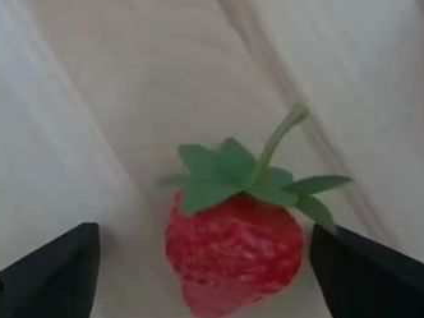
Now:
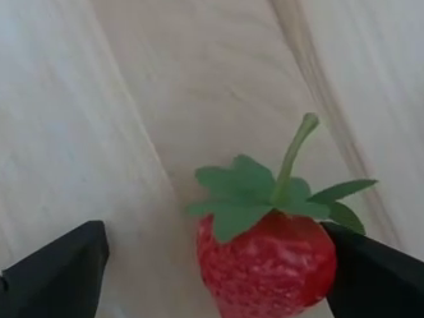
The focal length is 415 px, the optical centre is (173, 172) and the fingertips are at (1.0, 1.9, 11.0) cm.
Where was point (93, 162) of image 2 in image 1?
[55, 173]
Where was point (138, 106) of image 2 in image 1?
[92, 112]
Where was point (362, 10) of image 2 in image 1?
out of view
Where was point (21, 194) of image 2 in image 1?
out of view
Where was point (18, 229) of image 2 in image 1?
out of view
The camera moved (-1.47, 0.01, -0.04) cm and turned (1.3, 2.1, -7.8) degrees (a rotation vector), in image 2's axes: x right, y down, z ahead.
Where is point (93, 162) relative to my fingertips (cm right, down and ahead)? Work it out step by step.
Same point in image 1: (55, 173)
Lens distortion: small
With the camera's turn undone = (55, 173) rotated by (-1.3, -2.1, 7.8) degrees = (39, 165)
Shift in x = 39 - 93 = -54 px
Pixels from centre = 39 - 173 = -134 px
Depth = (focal length * move right - pixels from centre * move ahead) / shift = (415 * (-1.47) - (-134) * (-0.04)) / (-54) = (-610.05 - 5.36) / (-54) = -615.41 / (-54) = 11.4 cm
Right of the camera = (x - centre x) * depth / focal length = (93 - 173) * 11.4 / 415 = -2.2 cm
Down from the camera = (y - centre y) * depth / focal length = (162 - 172) * 11.4 / 415 = -0.3 cm
From the fingertips = (right, down, depth) - fingertips = (-2.2, -0.3, 11.4) - (1.0, 1.9, 11.0) = (-3.2, -2.2, 0.4) cm
Between the fingers? no
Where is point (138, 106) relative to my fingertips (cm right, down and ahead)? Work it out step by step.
Same point in image 1: (92, 112)
Lens distortion: small
With the camera's turn undone = (92, 112) rotated by (-1.3, -2.1, 7.8) degrees = (85, 110)
Shift in x = 85 - 138 = -53 px
Pixels from centre = 85 - 173 = -88 px
Depth = (focal length * move right - pixels from centre * move ahead) / shift = (415 * (-1.47) - (-88) * (-0.04)) / (-53) = (-610.05 - 3.52) / (-53) = -613.57 / (-53) = 11.6 cm
Right of the camera = (x - centre x) * depth / focal length = (138 - 173) * 11.6 / 415 = -1.0 cm
Down from the camera = (y - centre y) * depth / focal length = (106 - 172) * 11.6 / 415 = -1.8 cm
From the fingertips = (right, down, depth) - fingertips = (-1.0, -1.8, 11.6) - (1.0, 1.9, 11.0) = (-2.0, -3.7, 0.6) cm
Between the fingers? no
